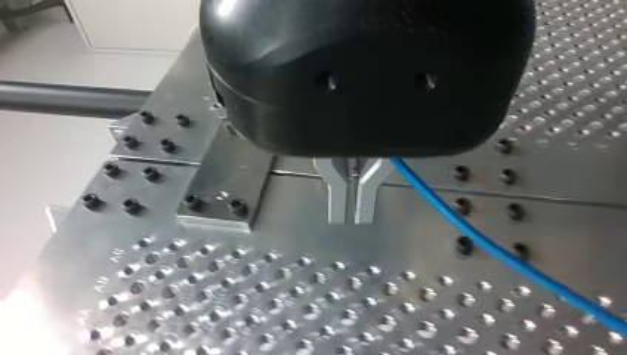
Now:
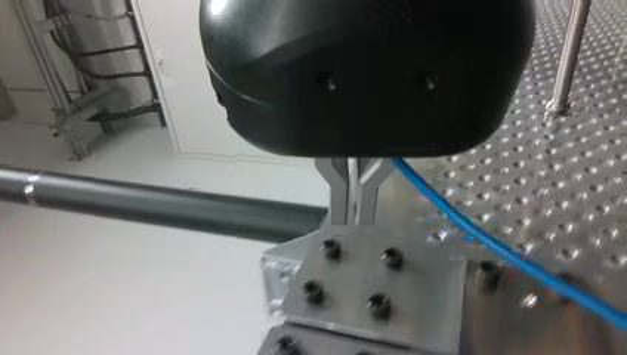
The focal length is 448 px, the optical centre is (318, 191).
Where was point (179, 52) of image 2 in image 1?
out of view
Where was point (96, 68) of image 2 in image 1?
out of view
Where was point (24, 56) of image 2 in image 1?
out of view
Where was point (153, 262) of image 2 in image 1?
[77, 158]
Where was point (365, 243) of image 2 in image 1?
[171, 112]
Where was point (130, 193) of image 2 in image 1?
[18, 89]
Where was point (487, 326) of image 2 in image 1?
[220, 150]
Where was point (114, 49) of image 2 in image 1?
out of view
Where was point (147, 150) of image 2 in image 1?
[56, 48]
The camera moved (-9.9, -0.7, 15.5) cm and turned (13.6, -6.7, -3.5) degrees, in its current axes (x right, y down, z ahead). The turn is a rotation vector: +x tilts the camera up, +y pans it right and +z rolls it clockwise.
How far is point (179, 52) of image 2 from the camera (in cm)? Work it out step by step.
Same point in image 1: out of view, so can't triangulate
Depth ~ 151.6 cm
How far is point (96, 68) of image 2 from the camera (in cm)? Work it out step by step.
Same point in image 1: out of view, so can't triangulate
Depth ~ 184.2 cm
